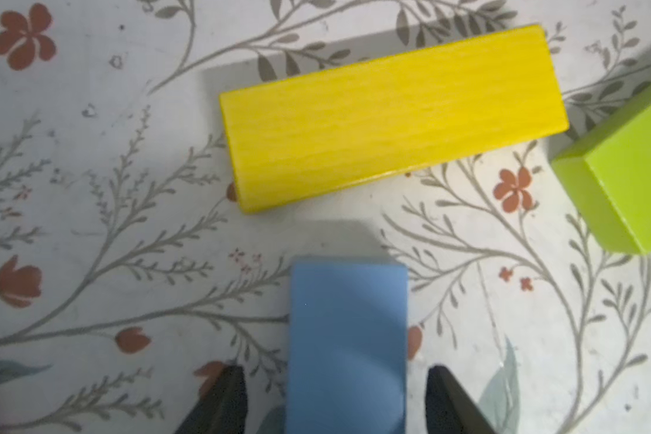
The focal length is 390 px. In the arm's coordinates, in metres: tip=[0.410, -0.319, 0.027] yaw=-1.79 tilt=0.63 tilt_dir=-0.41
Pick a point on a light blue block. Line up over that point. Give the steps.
Light blue block: pixel (347, 389)
Where the gripper would land: (333, 383)
Offset right in the image ≈ 0.003 m
Offset up in the image ≈ 0.000 m
Image right, in the arm's axes = (cos(yaw), sin(yaw)) = (cos(-1.79), sin(-1.79)) = (-0.217, -0.976)
Image up, in the arm's axes = (-sin(yaw), cos(yaw)) = (0.976, -0.217)
Move = offset right × image right + offset up × image up = 0.003 × (-0.217, -0.976) + 0.000 × (0.976, -0.217) = (-0.001, -0.003) m
Goal = tip + move = (0.410, -0.319) + (-0.001, -0.003) = (0.409, -0.322) m
Length of the move = √((-0.001)² + (-0.003)²) = 0.003 m
Lined up to begin with (within 0.02 m)? 0.003 < 0.02, so yes
